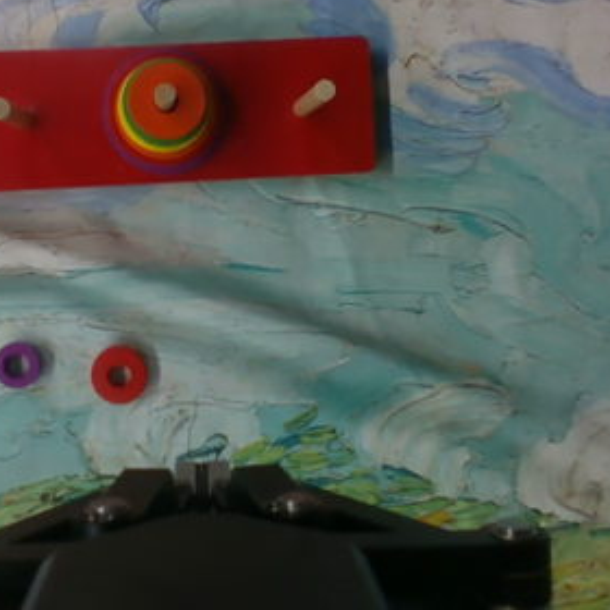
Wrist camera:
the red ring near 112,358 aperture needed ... 23 millimetres
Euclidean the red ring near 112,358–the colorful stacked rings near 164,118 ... 112 millimetres
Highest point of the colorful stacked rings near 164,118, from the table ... 65 millimetres
